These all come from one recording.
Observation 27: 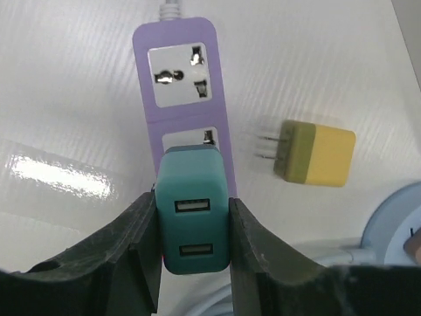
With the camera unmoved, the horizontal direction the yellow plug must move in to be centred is left.
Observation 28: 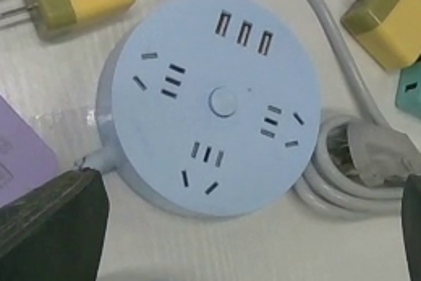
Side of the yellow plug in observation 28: right.
